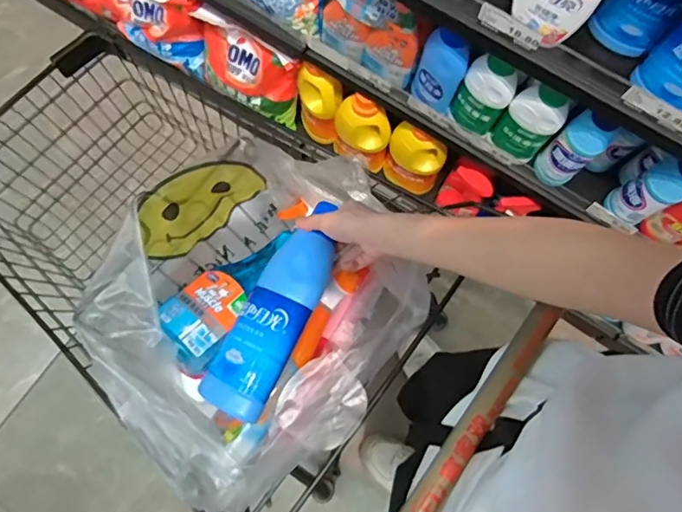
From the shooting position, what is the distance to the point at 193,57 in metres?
1.369

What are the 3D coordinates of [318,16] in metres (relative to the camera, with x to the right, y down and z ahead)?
(-0.040, -0.452, 0.977)

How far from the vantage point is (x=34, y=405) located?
4.457 ft

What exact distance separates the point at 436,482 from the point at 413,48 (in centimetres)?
67.5

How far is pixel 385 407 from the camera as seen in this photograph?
1320mm

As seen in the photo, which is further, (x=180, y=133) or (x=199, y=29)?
(x=199, y=29)

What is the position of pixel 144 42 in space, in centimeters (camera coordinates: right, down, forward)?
(-49.5, -54.5, 135.4)

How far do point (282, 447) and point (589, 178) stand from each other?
0.787 meters

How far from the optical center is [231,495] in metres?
0.558

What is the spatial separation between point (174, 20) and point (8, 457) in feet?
3.506

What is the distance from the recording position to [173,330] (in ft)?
2.046

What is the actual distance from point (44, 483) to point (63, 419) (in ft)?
0.449

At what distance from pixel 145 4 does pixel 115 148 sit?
0.439m

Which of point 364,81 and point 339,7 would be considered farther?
point 364,81

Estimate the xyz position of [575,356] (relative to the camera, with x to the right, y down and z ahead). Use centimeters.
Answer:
(22.8, 9.5, 51.4)

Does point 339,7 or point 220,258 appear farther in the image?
point 339,7

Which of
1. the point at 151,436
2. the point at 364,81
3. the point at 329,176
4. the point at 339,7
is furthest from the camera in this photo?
the point at 364,81

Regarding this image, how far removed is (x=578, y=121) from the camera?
31.87 inches

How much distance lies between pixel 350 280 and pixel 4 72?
142.4cm

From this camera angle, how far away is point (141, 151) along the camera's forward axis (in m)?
1.033

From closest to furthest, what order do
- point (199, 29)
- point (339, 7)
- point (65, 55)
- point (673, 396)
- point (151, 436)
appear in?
1. point (673, 396)
2. point (151, 436)
3. point (65, 55)
4. point (339, 7)
5. point (199, 29)

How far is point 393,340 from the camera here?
582mm

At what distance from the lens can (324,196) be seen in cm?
67.4
